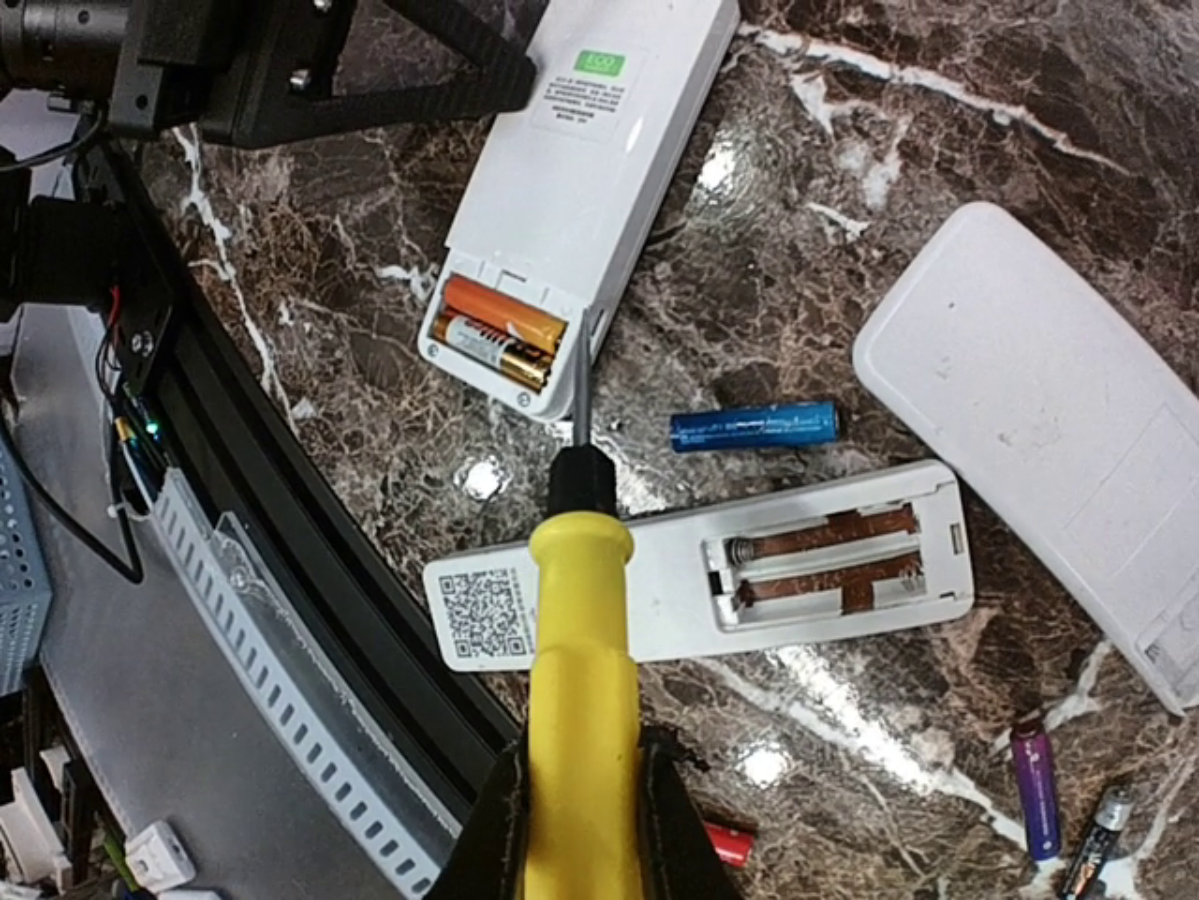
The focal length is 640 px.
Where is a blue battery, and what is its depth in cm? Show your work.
Location: (789, 422)
Opposite edges: (670, 435), (839, 422)
Apparent size = √((839 − 670)² + (435 − 422)²) = 169 px
Physical size ≈ 4.2 cm
Depth = focal length × physical size ÷ apparent size = 640 × 4.2 ÷ 169 = 15.9 cm
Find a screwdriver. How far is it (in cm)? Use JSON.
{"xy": [585, 702], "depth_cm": 8.9}
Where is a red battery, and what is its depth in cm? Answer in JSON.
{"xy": [735, 842], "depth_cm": 16.1}
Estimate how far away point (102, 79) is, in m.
0.12
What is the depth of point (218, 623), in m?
0.28
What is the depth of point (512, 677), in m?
0.20
